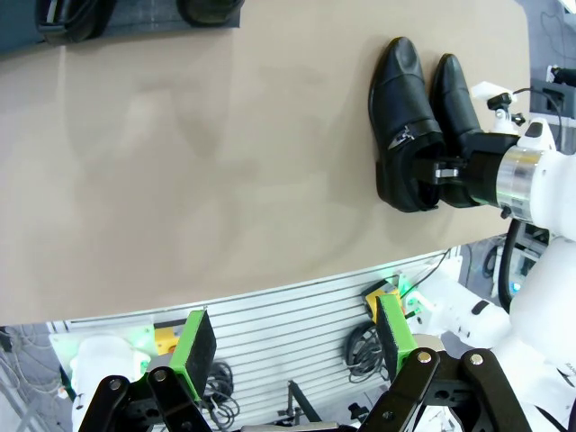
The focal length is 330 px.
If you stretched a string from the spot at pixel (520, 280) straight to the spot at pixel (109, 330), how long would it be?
279.4 cm
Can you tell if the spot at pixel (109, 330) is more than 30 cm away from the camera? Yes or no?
Yes
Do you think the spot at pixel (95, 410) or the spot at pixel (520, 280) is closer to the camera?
The spot at pixel (95, 410)
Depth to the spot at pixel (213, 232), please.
45.2 cm
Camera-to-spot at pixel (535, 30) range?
173.9 cm
